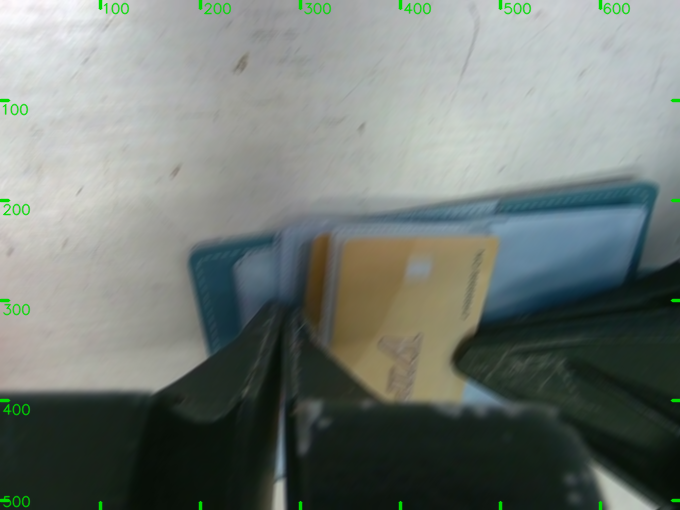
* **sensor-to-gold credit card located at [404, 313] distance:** 15 centimetres.
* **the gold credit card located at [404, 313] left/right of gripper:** Right.
